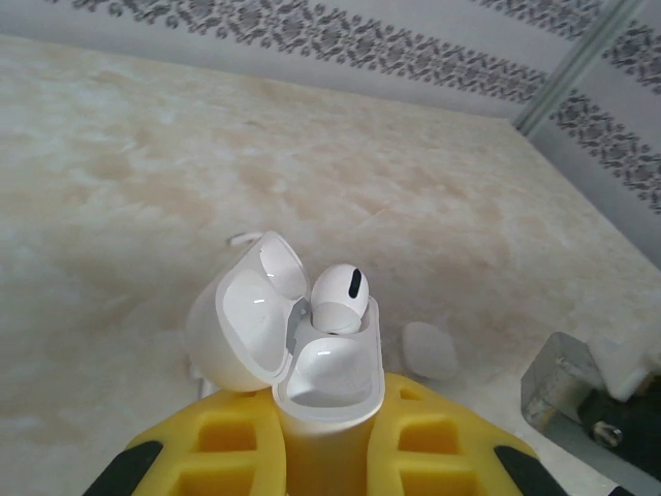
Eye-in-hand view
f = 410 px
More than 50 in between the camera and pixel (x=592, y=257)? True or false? false
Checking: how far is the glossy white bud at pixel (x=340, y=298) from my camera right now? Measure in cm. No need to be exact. 10 cm.
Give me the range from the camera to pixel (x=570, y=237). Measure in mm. Roughly 590 mm.
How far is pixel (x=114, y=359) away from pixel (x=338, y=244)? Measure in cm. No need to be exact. Just about 21 cm.
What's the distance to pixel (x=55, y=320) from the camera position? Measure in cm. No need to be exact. 25 cm from the camera.
